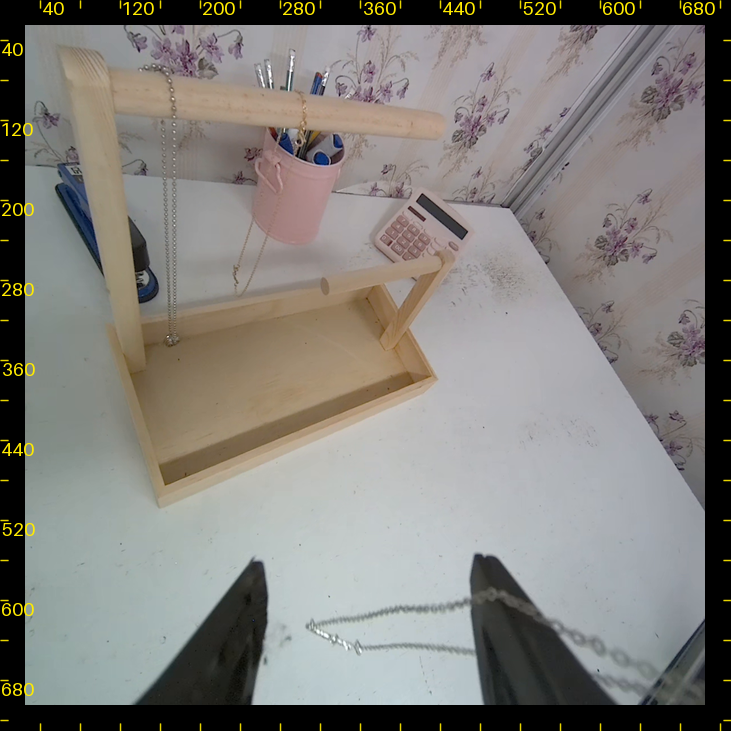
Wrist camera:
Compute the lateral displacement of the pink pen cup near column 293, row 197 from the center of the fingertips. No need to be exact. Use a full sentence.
The left/right displacement of the pink pen cup near column 293, row 197 relative to the tool tip is 0.10 m to the left.
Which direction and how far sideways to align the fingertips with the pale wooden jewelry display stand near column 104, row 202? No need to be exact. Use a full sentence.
The lateral move that lines the hand up with the pale wooden jewelry display stand near column 104, row 202 is 0.14 m to the left.
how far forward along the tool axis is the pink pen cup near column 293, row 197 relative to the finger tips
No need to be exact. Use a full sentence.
Moving straight along its axis, the tool tip reaches the level of the pink pen cup near column 293, row 197 after 0.42 m.
